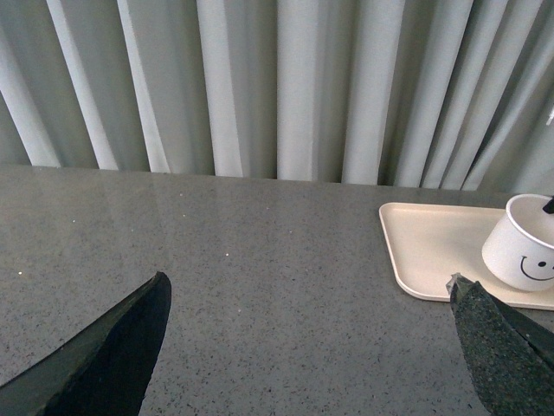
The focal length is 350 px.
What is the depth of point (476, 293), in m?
0.088
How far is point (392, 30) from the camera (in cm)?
51.8
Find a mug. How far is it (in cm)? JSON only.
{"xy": [518, 249], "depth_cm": 38.3}
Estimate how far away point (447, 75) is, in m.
0.547
